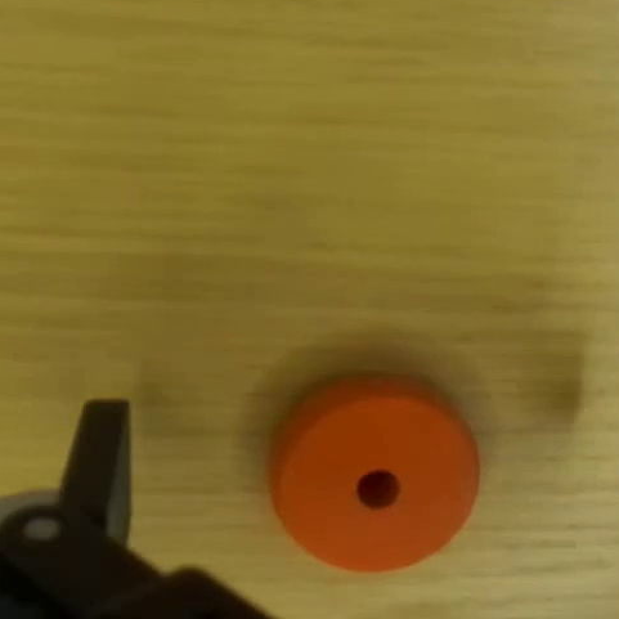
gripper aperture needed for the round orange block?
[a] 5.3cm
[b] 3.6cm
[b] 3.6cm
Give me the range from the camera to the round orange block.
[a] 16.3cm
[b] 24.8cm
[a] 16.3cm
